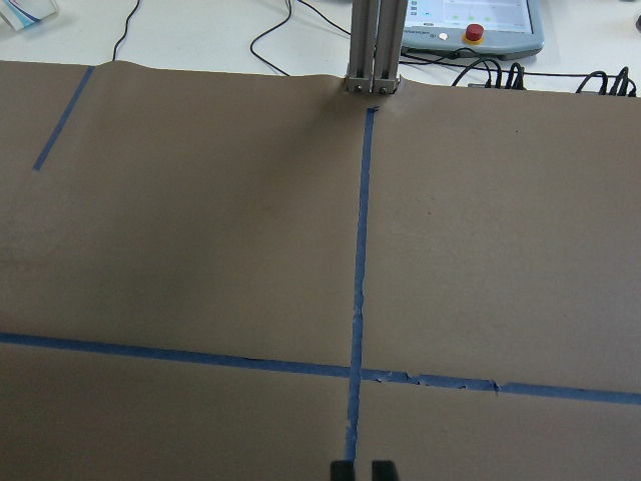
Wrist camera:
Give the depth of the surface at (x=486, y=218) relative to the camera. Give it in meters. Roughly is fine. About 0.52 meters
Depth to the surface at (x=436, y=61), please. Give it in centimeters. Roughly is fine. About 82 centimeters
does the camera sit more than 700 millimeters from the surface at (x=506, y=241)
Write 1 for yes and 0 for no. 0
